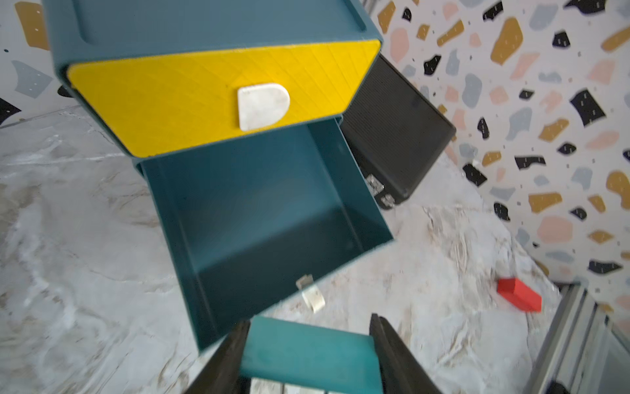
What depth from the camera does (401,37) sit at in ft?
1.600

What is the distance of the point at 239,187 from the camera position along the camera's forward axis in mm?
240

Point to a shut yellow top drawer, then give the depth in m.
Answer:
(204, 95), 0.132 m

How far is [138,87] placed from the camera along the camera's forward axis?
11.2 centimetres

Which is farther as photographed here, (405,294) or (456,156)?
(456,156)

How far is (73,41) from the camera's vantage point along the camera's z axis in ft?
0.312

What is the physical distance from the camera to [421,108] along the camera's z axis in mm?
400

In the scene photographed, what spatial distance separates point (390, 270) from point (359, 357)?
29.2cm

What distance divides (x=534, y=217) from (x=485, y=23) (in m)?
0.367

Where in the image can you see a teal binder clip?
(306,355)

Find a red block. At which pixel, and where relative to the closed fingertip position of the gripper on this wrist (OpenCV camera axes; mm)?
[520,295], offset (348, 89, 271)

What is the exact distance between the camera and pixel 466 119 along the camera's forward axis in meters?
0.472

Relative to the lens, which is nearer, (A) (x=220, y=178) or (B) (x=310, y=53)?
(B) (x=310, y=53)

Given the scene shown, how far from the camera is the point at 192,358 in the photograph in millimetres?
248

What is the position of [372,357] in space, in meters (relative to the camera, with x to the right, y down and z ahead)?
(0.022, 0.052, 0.080)

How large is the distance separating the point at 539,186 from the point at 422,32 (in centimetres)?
36.9

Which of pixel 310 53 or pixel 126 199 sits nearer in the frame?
pixel 310 53

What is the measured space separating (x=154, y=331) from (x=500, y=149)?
25.45 inches

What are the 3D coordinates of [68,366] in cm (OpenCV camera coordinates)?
(-24.3, 15.1, 21.9)

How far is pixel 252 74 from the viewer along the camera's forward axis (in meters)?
0.134
